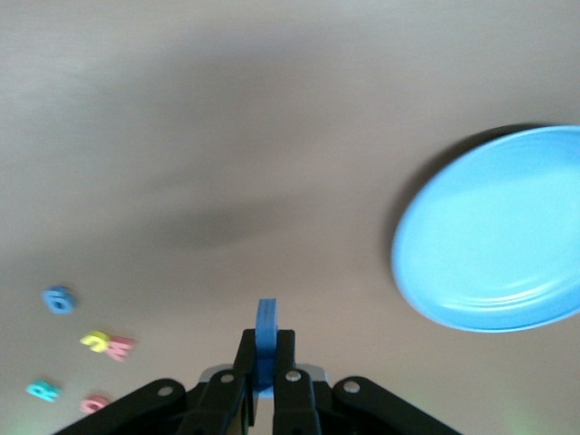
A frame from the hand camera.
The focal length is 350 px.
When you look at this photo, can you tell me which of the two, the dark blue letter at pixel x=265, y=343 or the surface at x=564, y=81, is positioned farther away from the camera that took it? the surface at x=564, y=81
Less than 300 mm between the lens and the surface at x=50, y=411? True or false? false
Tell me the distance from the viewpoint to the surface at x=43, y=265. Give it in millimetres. 354 mm
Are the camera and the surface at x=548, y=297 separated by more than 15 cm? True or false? true
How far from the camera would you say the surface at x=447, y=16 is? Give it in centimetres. 22.2 cm
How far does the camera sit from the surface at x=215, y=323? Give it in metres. 0.383 m
